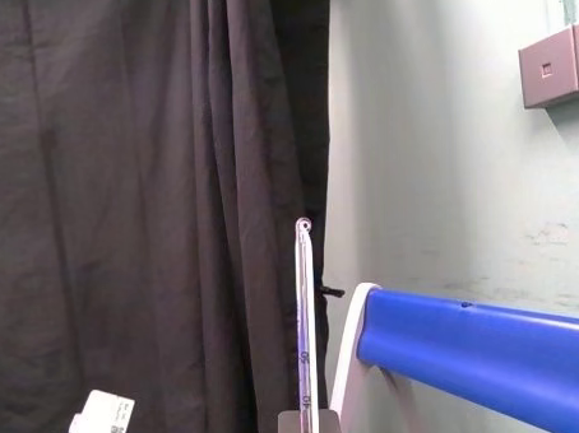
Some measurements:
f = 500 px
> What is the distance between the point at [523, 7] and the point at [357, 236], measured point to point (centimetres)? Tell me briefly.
The straight-line distance between the point at [523, 7] and the point at [357, 236] is 62.8 centimetres.
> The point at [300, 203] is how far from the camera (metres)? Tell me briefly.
The range from the camera to the point at [300, 203] is 0.919 metres.
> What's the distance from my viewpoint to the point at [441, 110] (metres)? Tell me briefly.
The camera sees the point at [441, 110] at a depth of 0.951 metres.
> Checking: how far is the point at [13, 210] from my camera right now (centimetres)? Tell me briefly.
The point at [13, 210] is at a depth of 104.9 centimetres.
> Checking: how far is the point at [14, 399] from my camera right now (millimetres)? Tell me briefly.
The estimated depth of the point at [14, 399] from the camera is 1031 millimetres.
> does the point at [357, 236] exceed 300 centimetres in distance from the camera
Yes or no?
no
